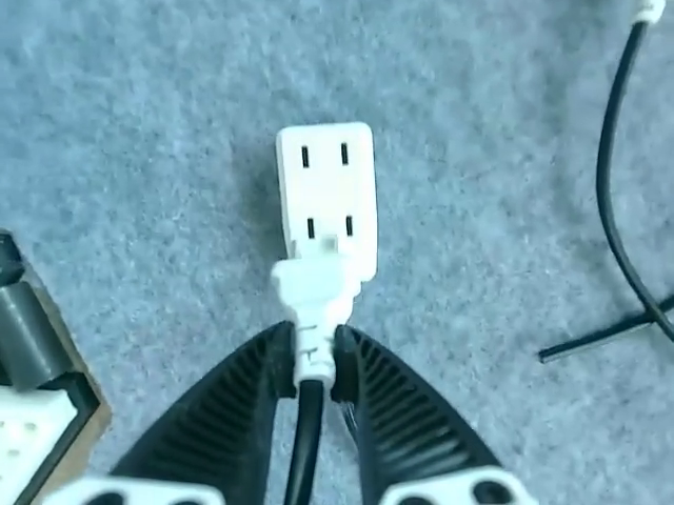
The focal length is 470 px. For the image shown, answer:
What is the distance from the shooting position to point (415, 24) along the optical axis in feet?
0.52

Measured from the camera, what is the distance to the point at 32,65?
15.4 centimetres

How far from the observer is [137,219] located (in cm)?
16.2

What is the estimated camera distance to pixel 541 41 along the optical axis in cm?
16.2

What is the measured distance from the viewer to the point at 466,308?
0.17m

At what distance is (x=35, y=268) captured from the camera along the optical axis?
0.531ft

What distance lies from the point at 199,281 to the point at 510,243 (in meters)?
0.11

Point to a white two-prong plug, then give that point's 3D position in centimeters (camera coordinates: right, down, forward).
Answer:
(317, 289), at (-0.8, 1.0, 12.8)

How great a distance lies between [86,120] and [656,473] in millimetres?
245

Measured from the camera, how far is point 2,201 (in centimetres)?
15.9

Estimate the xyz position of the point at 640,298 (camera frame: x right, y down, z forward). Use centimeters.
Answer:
(10.3, 1.6, 16.8)

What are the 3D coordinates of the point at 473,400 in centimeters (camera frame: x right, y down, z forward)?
(4.6, 5.5, 17.6)

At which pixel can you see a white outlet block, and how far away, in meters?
(324, 184), 0.143 meters

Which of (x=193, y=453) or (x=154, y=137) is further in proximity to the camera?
(x=154, y=137)

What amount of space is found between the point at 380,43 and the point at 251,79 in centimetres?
4.5

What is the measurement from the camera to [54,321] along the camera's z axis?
6.39 inches

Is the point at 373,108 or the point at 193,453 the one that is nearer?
the point at 193,453

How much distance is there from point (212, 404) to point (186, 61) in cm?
11.5
